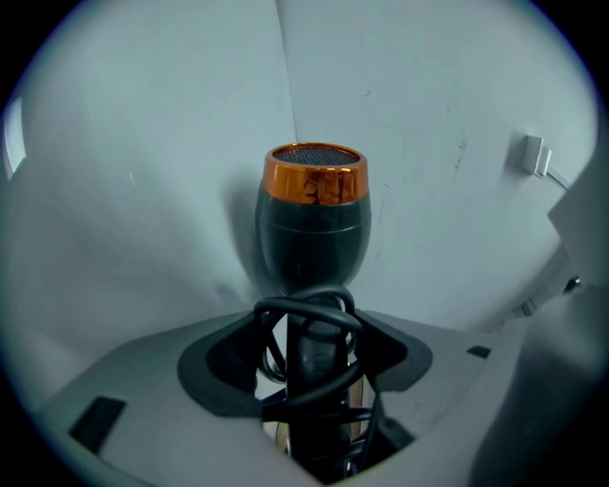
how much farther is pixel <414, 210> compared to pixel <427, 169>
Answer in mm. Reply in plain English.
The additional distance from the camera to pixel <414, 210>, beyond pixel <427, 169>, is 55 millimetres.

how much farther is pixel <386, 181> compared to pixel <263, 125>
Answer in mm. Reply in plain English.
The additional distance from the camera to pixel <386, 181>, beyond pixel <263, 125>, is 92 millimetres.

how much farther is pixel <401, 161> compared to pixel <280, 124>
Answer in mm. Reply in plain English.
The additional distance from the camera to pixel <401, 161>, beyond pixel <280, 124>, is 38 millimetres.

Is pixel <346, 138> less than 110 millimetres away from where the picture was taken? Return a boolean.
false

Please compute the straight-line distance between pixel <401, 161> and pixel <427, 169>. Answer in mm. Reply in plain English.
Taking depth into account, pixel <401, 161> and pixel <427, 169> are 58 millimetres apart.

